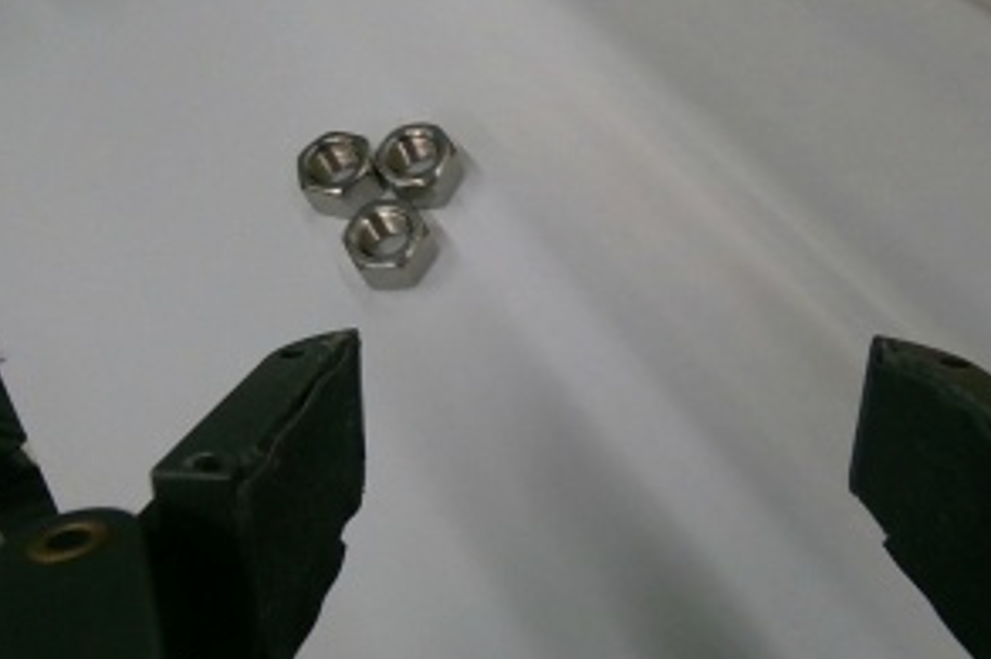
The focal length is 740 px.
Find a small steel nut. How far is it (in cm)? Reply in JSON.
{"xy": [339, 184], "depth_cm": 20.2}
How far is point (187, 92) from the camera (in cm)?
23.8
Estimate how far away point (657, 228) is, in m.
0.191
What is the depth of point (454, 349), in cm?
18.4
